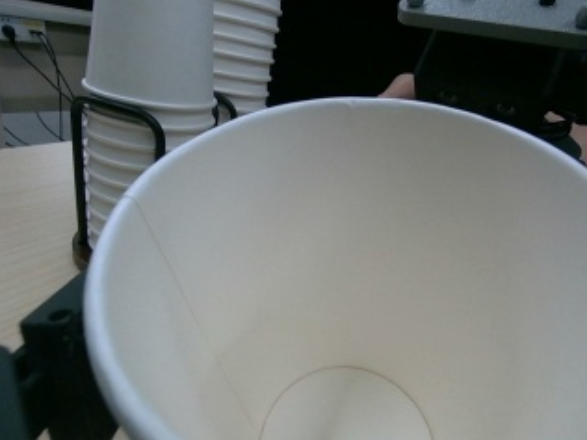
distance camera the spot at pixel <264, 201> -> Approximately 0.10 meters.
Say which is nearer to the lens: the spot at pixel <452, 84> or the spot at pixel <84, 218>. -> The spot at pixel <452, 84>.
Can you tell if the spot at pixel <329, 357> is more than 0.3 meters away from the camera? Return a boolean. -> False
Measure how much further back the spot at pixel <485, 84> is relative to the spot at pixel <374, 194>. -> Approximately 0.03 meters.
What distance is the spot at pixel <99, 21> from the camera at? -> Approximately 0.25 meters.
